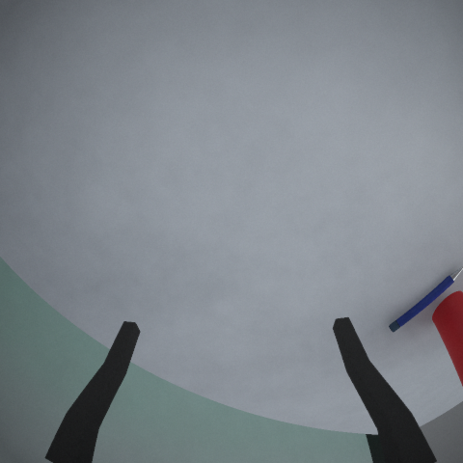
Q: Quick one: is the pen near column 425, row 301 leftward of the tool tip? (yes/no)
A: no
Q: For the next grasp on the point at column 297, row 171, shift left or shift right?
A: right
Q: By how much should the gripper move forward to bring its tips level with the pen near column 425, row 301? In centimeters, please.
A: approximately 5.0 cm
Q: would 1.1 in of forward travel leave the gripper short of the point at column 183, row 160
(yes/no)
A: yes
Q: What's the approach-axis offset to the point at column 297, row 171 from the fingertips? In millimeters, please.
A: approximately 61 mm
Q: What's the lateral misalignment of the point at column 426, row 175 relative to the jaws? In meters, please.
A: 0.139 m right
